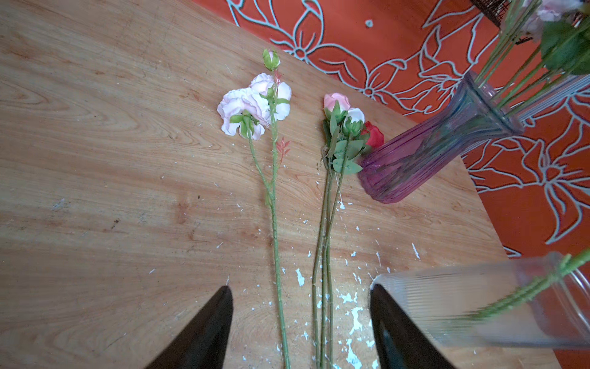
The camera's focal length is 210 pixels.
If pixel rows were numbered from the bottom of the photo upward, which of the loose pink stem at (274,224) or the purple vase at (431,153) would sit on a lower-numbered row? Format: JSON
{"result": "the loose pink stem"}
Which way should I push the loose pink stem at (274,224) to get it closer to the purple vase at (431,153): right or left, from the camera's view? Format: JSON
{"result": "right"}
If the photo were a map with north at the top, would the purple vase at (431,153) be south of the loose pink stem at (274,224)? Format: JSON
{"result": "no"}
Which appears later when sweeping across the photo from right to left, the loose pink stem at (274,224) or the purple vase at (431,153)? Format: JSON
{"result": "the loose pink stem"}
